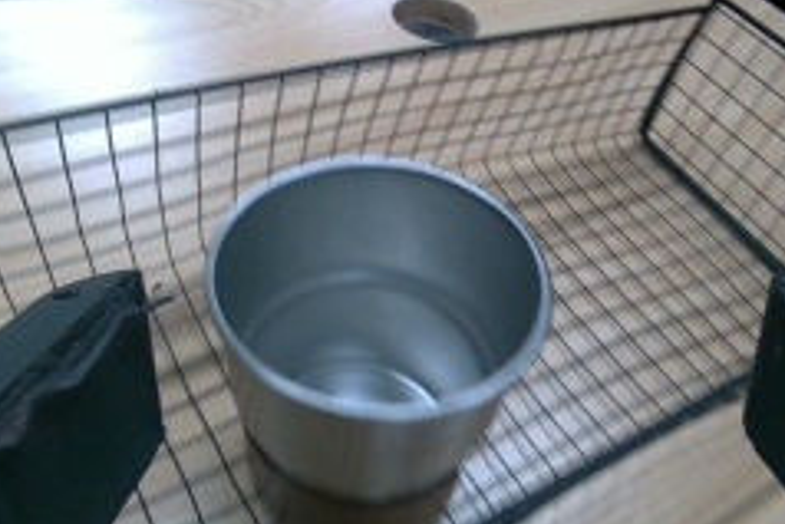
will need to grip the cup, how wide is it Roughly 8 cm
